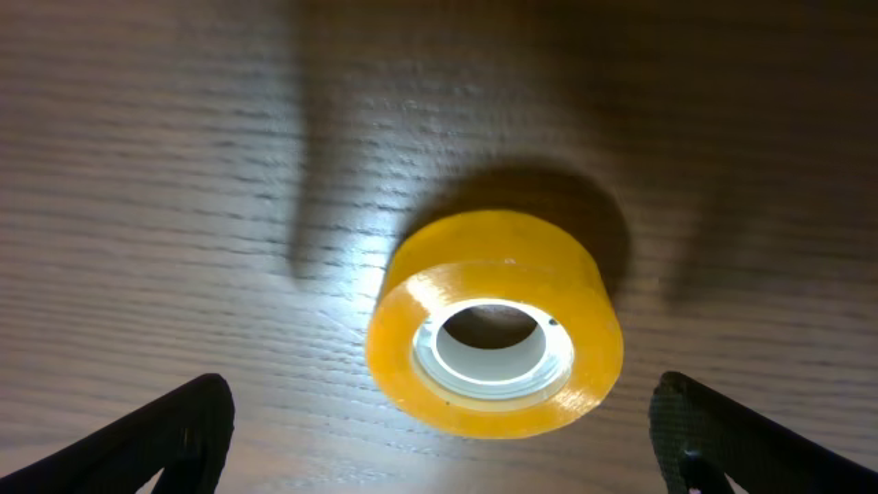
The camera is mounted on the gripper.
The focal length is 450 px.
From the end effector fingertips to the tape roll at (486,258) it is 3.5 centimetres.
